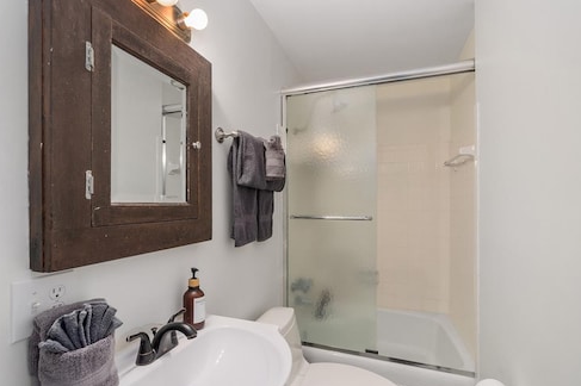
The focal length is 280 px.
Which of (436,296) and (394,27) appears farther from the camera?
(436,296)

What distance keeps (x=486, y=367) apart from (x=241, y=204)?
4.77 feet

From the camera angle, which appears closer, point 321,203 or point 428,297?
point 321,203

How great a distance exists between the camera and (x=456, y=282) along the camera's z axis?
2.18 m

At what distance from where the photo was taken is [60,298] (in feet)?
2.05

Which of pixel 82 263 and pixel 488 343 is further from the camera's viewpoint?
pixel 488 343

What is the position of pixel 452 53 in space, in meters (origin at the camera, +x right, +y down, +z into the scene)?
(1.15, -1.00, 2.17)

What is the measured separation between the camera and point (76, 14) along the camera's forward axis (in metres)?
0.65

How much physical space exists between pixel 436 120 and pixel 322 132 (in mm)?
1147

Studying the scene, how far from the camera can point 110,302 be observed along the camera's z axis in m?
0.74

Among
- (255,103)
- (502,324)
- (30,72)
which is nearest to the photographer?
(30,72)

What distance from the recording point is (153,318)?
2.89 ft

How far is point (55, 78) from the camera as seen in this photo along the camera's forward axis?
592 mm

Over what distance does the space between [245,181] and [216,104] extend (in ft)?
1.17

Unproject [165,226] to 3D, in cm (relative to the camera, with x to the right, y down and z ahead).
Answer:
(-41, 11, 89)

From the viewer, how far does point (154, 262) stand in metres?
0.90

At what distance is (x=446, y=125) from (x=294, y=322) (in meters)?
2.01

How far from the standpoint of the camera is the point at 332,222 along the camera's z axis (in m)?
1.96

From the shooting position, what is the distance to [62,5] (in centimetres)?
61

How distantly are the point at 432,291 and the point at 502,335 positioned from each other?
49.8 inches

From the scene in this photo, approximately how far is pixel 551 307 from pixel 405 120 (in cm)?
198

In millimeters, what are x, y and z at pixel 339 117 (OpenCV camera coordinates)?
(314, -498, 1943)

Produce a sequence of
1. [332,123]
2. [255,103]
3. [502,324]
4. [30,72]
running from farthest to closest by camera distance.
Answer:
1. [332,123]
2. [255,103]
3. [502,324]
4. [30,72]
